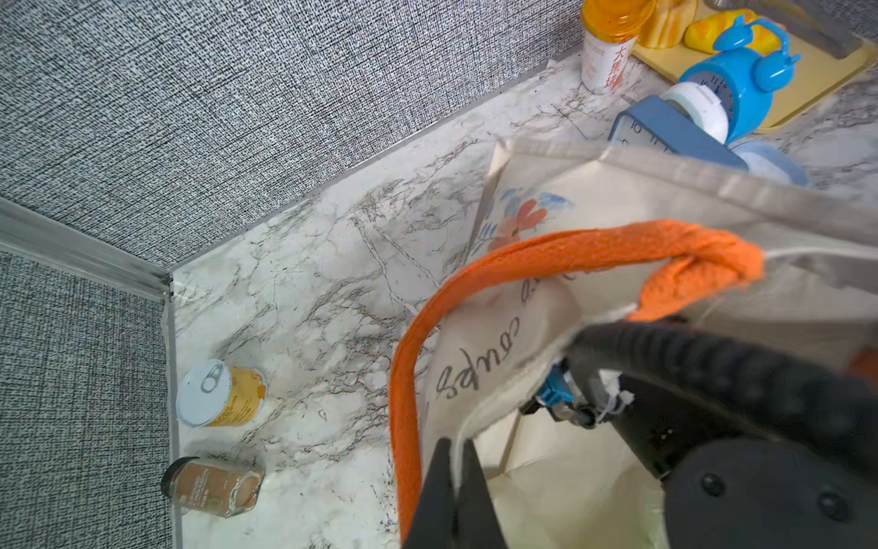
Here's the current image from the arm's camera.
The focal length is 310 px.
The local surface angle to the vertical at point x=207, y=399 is 88 deg.
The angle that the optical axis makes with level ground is 64 deg.
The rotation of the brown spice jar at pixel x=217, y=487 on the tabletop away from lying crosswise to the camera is 9 deg.
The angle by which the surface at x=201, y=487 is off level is 4 deg.
